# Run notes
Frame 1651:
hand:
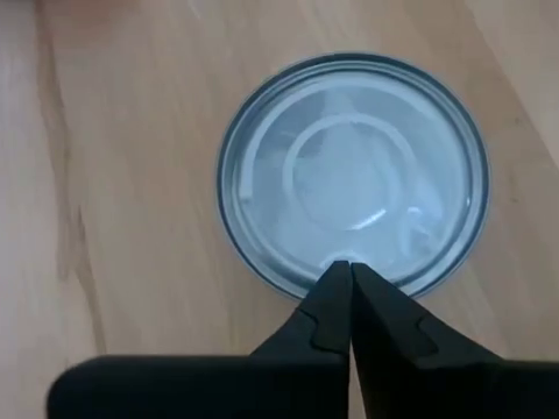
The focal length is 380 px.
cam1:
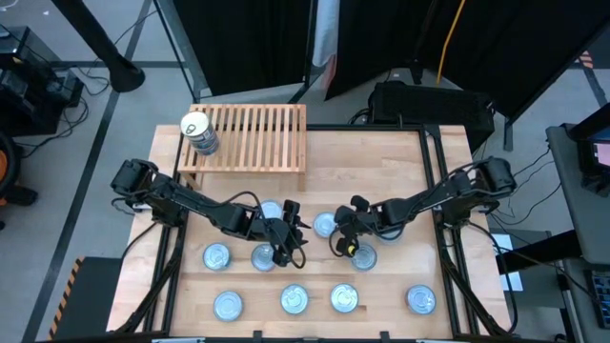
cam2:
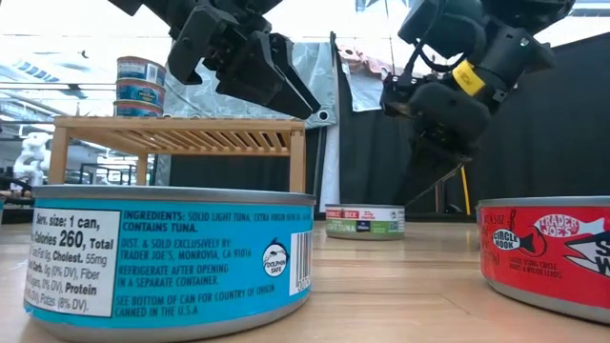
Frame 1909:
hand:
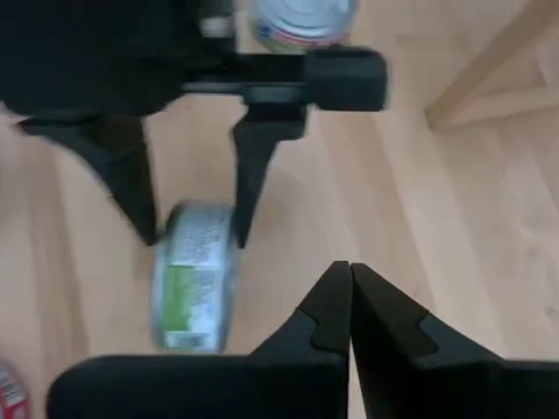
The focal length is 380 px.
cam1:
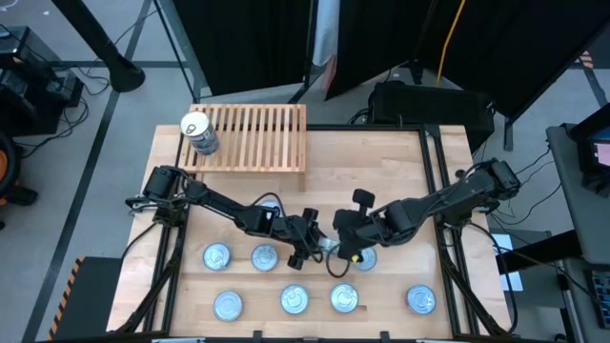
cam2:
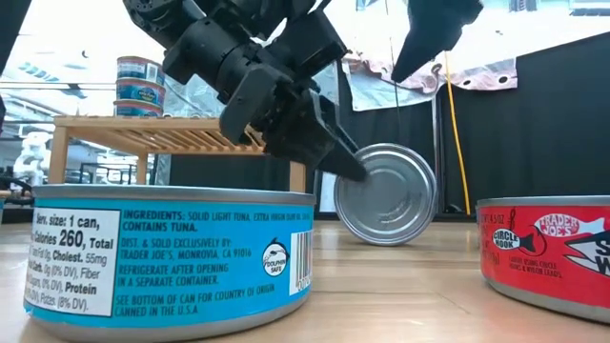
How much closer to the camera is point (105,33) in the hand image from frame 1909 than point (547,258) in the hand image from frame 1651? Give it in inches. 0.9 in
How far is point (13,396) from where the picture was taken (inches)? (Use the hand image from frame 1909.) 8.6 in
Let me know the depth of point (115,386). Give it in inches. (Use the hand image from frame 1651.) 1.4 in
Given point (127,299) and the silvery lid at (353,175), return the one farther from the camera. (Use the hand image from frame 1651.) Point (127,299)
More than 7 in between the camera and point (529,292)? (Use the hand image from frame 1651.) No
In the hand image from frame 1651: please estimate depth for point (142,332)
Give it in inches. 5.6 in
